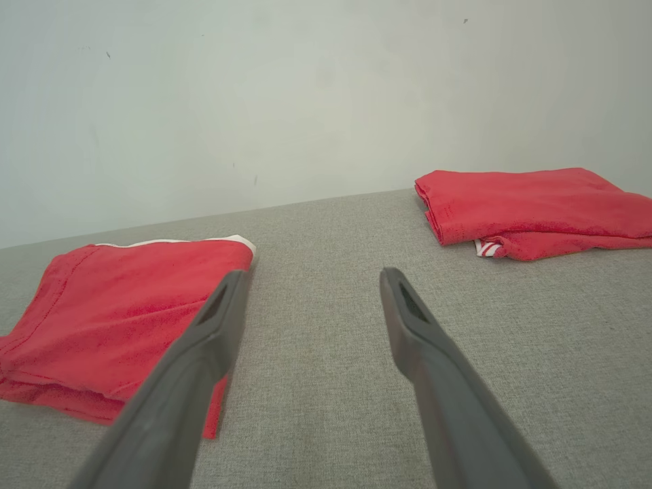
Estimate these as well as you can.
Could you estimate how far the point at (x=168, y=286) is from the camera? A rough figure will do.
0.26 m
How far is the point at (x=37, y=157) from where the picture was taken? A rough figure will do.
0.63 m
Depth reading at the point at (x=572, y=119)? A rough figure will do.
0.59 m
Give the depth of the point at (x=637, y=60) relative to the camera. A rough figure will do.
0.55 m
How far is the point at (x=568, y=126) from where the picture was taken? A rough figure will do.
0.60 m
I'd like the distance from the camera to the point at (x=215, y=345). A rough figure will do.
0.08 m
